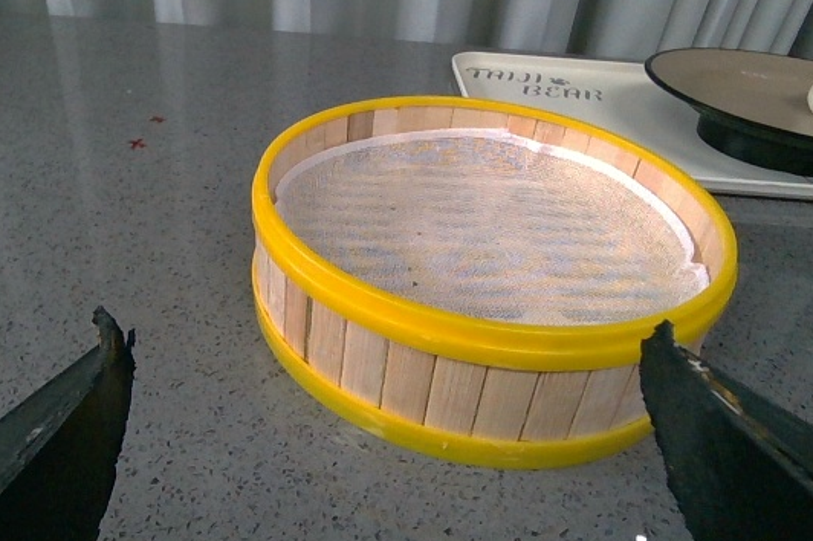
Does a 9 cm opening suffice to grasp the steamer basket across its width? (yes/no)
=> No
